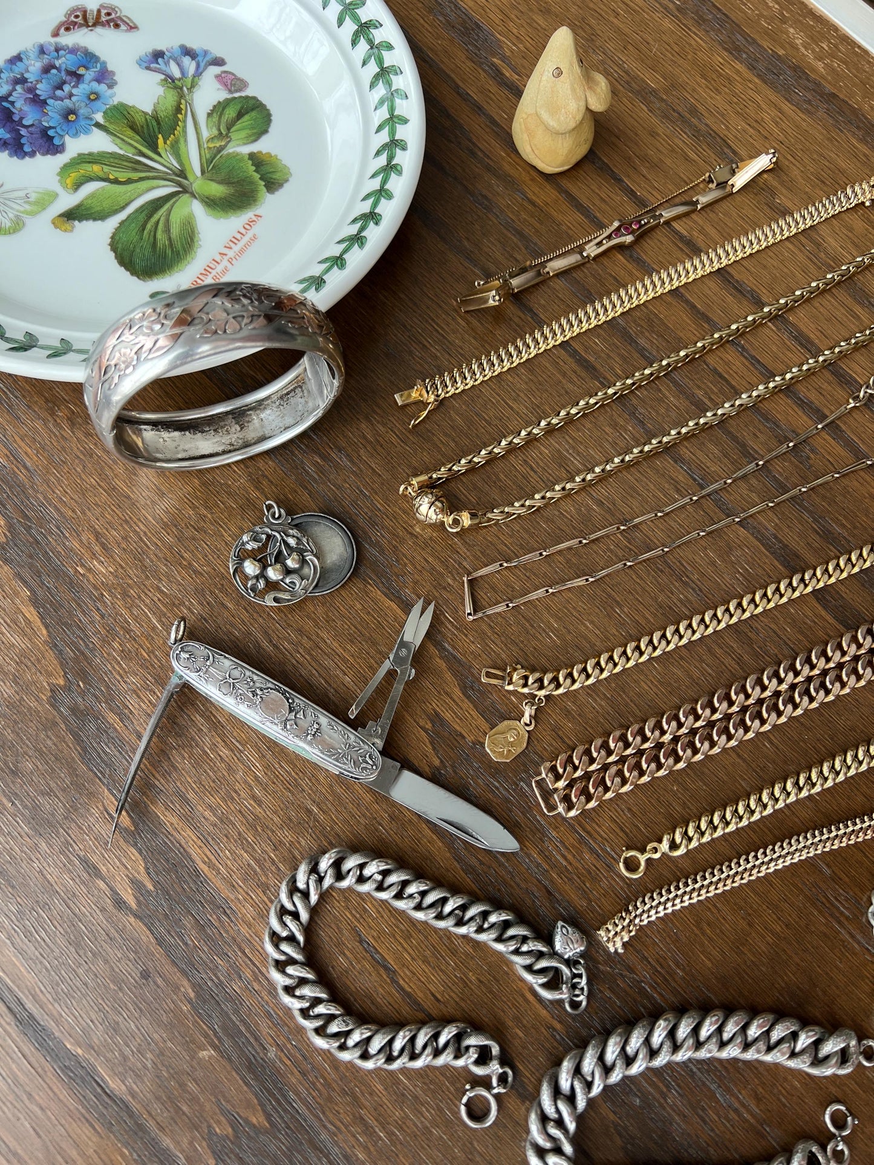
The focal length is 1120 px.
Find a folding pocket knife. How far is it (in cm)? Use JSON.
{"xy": [323, 728], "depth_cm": 28.5}
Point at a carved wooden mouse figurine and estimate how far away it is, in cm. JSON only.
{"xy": [558, 107], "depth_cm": 30.7}
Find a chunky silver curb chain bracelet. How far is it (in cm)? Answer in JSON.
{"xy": [442, 915], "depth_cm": 28.3}
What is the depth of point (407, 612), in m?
0.303
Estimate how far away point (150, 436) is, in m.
0.294
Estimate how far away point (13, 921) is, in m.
0.283
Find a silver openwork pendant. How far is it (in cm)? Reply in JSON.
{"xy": [291, 557], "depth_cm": 29.4}
